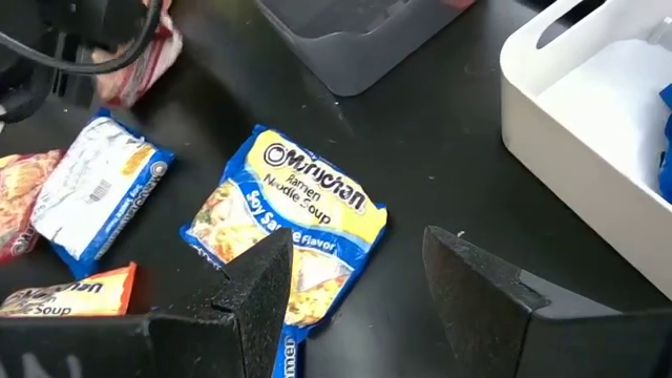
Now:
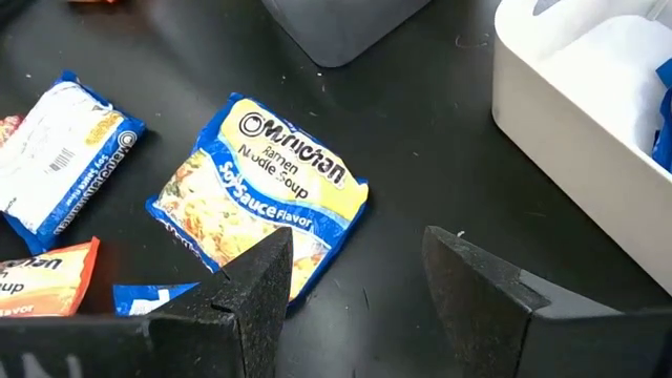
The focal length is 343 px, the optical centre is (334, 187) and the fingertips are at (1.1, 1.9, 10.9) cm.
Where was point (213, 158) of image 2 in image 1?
[240, 186]
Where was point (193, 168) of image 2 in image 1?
[222, 197]
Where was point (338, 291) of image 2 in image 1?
[362, 311]
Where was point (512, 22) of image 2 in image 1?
[517, 57]
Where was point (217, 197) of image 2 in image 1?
[246, 224]
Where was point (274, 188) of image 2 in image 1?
[298, 214]
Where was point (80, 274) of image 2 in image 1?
[120, 297]
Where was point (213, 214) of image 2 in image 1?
[243, 240]
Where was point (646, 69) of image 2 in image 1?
[649, 91]
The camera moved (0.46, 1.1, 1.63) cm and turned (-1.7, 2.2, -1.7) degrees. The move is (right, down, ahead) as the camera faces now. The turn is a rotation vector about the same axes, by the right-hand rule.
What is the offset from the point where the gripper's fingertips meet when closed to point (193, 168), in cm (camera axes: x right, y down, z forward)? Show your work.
Match in image 1: (222, 197)
Lens distortion: small
Without the rotation = (222, 197) rotated by (1.7, -2.2, 1.7) degrees = (207, 183)
Disparity in y = 183 − 168 = 15 px
Pixels from centre = 183 − 187 = -4 px
Depth = (focal length × move down − pixels from centre × move ahead) ÷ disparity = (343 × 1.1 − (-4) × 1.63) ÷ 15 = (377.3 − (-6.52)) ÷ 15 = 383.82 ÷ 15 = 25.6 cm
Right of the camera = (x − centre x) × depth ÷ focal length = (193 − 334) × 25.6 ÷ 343 = -10.5 cm
Down from the camera = (y − centre y) × depth ÷ focal length = (168 − 187) × 25.6 ÷ 343 = -1.4 cm
From the fingertips = (right, down, depth) − fingertips = (-10.5, -1.4, 25.6) − (1.1, 1.9, 10.9) = (-11.6, -3.3, 14.7) cm
Between the fingers? no
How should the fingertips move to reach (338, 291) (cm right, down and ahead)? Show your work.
Match in image 1: (362, 311)
Lens distortion: small
Without the rotation = (362, 311) rotated by (1.7, -2.2, 1.7) degrees = (345, 300)
Disparity in y = 300 − 291 = 9 px, too small to triangulate
Depth ≈ 22.2 cm
Right of the camera = (x − centre x) × depth ÷ focal length = (338 − 334) × 22.2 ÷ 343 = 0.3 cm
Down from the camera = (y − centre y) × depth ÷ focal length = (291 − 187) × 22.2 ÷ 343 = 6.7 cm
From the fingertips = (right, down, depth) − fingertips = (0.3, 6.7, 22.2) − (1.1, 1.9, 10.9) = (-0.8, 4.8, 11.3) cm
Between the fingers? no
